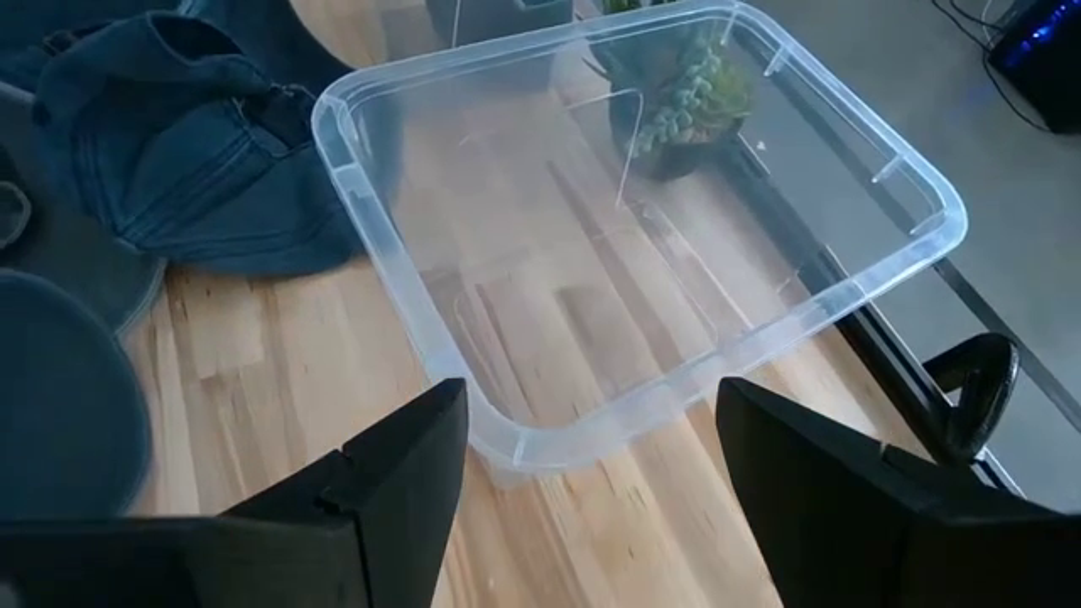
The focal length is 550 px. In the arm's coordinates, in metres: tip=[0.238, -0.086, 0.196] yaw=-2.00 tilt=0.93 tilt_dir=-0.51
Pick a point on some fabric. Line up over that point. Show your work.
Fabric: pixel (73, 407)
Where the gripper would land: (524, 555)
Offset right in the image: about -0.232 m
Offset up in the image: about 0.059 m
Image right, in the arm's axes = (cos(yaw), sin(yaw)) = (cos(-2.00), sin(-2.00)) = (-0.416, -0.909)
Image up, in the arm's axes = (-sin(yaw), cos(yaw)) = (0.909, -0.416)
Move = offset right * image right + offset up * image up = -0.232 * (-0.416, -0.909) + 0.059 * (0.909, -0.416) = (0.150, 0.186) m
New position = tip + move = (0.238, -0.086) + (0.150, 0.186) = (0.388, 0.100) m
Distance to move = sqrt(0.150^2 + 0.186^2) = 0.239 m
Already lined up (within 0.02 m)? 0.239 >= 0.02, so no
